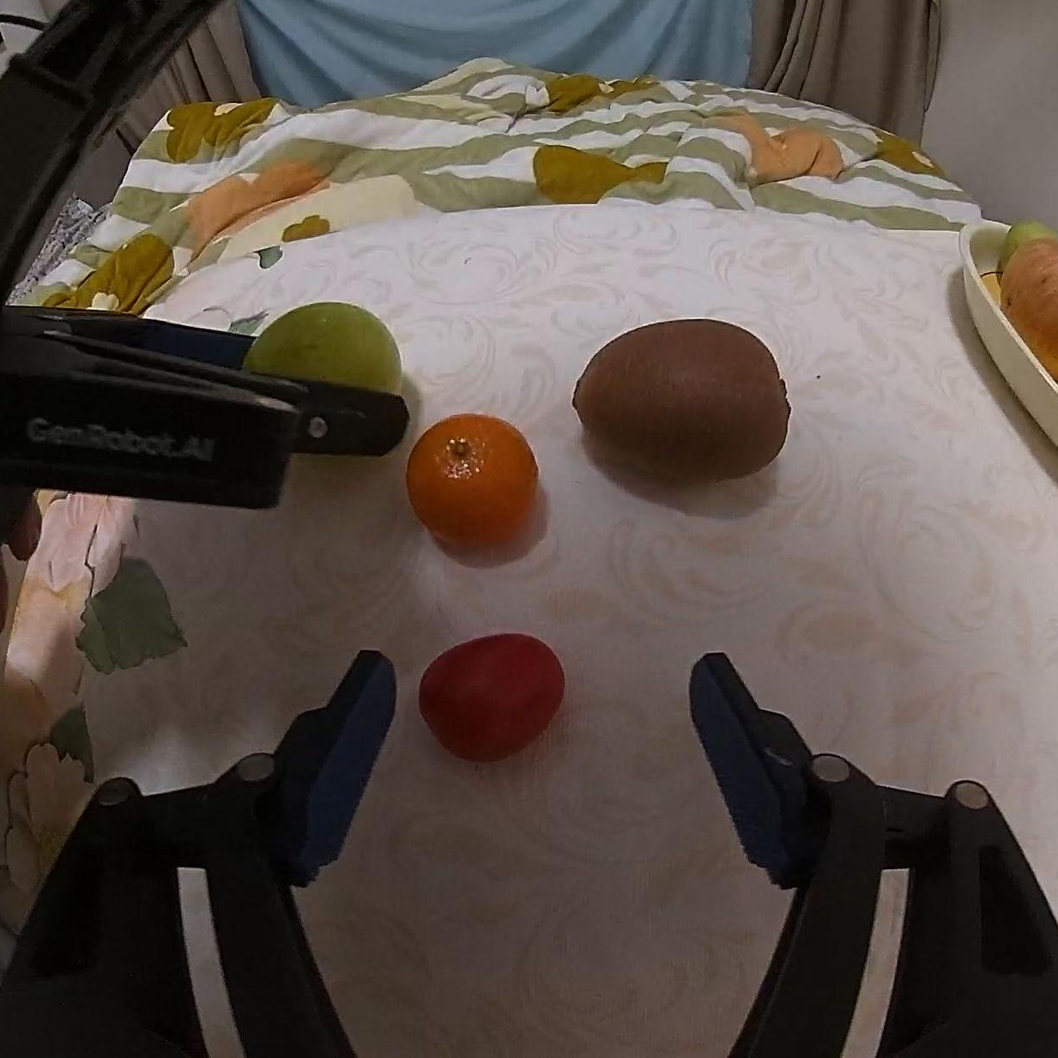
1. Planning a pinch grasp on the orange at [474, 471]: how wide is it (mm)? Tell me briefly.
Maybe 36 millimetres.
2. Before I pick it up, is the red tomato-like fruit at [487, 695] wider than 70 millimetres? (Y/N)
N
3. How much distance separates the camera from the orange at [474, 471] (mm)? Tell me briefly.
136 millimetres from the camera.
